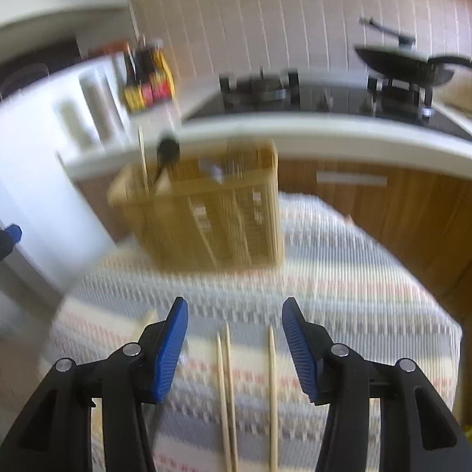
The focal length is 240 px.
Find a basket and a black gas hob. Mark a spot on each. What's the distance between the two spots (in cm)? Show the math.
Basket: at (214, 218), depth ~ 24.4 cm
Black gas hob: at (305, 95), depth ~ 51.1 cm
Offset in the image plane ~ 41.5 cm
Depth offset = 51.1 - 24.4 = 26.7 cm
Total distance = sqrt(offset in the image plane**2 + depth offset**2) = sqrt(41.5**2 + 26.7**2) = 49.3 cm
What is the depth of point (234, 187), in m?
0.213
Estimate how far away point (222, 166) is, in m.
0.267
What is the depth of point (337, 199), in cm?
44.7
